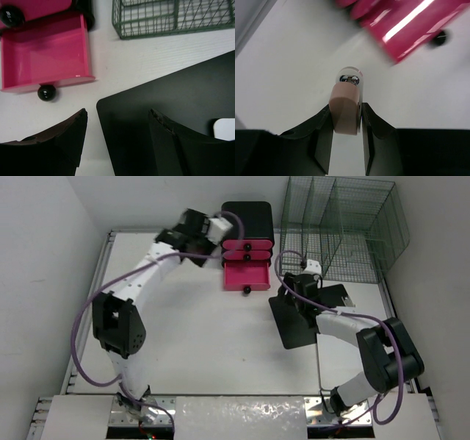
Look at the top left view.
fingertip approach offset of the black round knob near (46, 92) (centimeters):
7
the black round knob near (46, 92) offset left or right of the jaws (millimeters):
left by 118
